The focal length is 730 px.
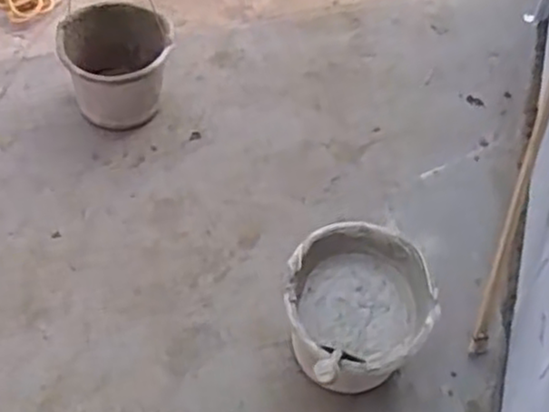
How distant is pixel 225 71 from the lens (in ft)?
6.321

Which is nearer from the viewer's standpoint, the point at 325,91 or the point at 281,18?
the point at 325,91

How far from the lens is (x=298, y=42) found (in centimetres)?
203.5

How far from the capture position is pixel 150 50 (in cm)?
171.7

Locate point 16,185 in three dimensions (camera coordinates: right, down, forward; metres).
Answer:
(-0.594, -0.047, 1.666)

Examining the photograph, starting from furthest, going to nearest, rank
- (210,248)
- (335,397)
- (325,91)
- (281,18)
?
(281,18)
(325,91)
(210,248)
(335,397)

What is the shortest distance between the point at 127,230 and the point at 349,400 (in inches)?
22.84

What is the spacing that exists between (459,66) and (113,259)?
3.624ft

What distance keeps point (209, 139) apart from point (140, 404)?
0.694 m

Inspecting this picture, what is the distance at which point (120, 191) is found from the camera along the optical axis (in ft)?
5.123

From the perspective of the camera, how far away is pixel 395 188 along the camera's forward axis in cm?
167.9

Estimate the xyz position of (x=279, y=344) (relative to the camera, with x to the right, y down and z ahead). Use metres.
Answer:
(0.009, 0.261, 1.371)

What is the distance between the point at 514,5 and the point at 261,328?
1365 millimetres

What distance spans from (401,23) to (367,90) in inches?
12.91

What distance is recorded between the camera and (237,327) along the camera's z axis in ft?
4.556

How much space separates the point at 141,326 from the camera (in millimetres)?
1372

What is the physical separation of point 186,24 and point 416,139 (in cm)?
73.6

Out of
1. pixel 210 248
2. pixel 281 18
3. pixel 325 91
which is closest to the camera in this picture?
pixel 210 248

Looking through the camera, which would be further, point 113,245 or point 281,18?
point 281,18

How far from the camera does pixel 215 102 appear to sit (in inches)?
71.78

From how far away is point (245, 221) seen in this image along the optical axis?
1.629m

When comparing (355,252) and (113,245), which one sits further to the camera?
(113,245)

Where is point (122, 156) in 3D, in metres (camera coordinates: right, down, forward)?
(-0.349, -0.114, 1.671)
